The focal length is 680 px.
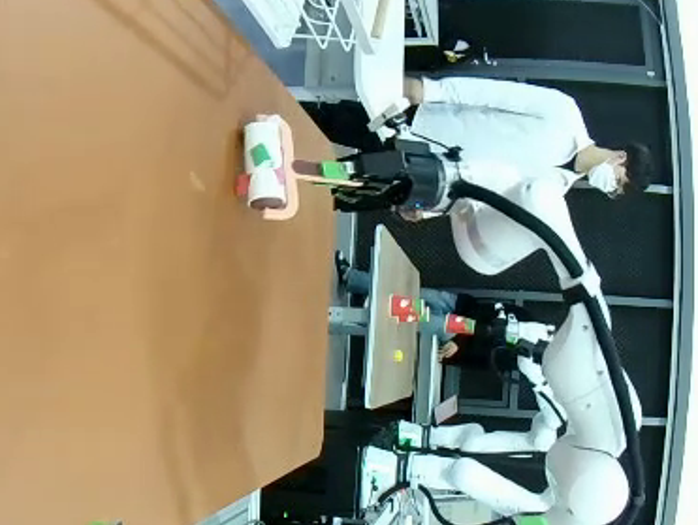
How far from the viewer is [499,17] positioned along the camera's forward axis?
11.466 ft

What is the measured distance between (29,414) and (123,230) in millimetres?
191

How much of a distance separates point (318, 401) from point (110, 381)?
71.7 cm

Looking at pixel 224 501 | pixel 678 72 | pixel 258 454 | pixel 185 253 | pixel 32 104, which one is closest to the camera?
pixel 32 104

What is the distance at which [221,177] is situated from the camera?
777 millimetres

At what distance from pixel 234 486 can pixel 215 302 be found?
0.243 meters

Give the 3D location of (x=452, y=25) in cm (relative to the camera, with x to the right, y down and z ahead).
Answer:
(56.4, -129.1, 353.6)

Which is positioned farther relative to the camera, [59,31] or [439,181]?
[439,181]

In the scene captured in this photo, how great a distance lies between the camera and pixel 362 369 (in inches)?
74.78

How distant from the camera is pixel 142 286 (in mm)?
598

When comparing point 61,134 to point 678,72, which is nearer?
point 61,134

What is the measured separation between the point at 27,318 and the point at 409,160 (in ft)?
1.904

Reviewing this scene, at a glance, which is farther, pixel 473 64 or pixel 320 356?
pixel 473 64

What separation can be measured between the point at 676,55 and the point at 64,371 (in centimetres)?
347.3

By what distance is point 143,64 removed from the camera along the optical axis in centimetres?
59.6

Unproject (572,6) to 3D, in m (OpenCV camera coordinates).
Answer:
(1.219, -1.414, 3.428)

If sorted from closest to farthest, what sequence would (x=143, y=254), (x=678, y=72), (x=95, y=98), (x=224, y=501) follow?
1. (x=95, y=98)
2. (x=143, y=254)
3. (x=224, y=501)
4. (x=678, y=72)

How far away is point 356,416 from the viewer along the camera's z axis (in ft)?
6.651

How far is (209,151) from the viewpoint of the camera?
74.6cm

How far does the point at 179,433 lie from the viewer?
0.672m

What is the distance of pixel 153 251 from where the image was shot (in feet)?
2.033

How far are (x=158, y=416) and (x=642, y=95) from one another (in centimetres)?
332.5

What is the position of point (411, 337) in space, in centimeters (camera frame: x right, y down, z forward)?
(22.8, 27.2, 247.4)
